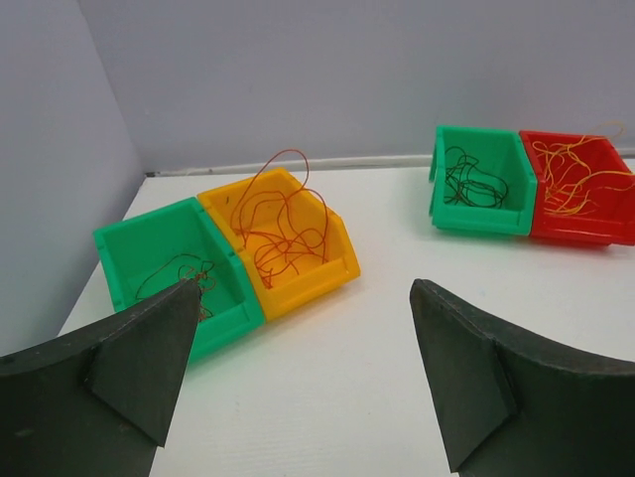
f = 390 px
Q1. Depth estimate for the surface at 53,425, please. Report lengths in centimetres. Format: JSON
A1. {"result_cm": 7}

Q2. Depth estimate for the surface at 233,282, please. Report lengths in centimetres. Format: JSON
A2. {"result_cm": 41}

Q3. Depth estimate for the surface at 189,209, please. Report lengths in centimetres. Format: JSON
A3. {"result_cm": 47}

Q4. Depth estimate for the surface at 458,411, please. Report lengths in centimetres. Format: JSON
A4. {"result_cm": 10}

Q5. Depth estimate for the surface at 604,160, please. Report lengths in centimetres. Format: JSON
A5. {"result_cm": 53}

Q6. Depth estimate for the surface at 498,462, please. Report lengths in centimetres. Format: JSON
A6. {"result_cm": 8}

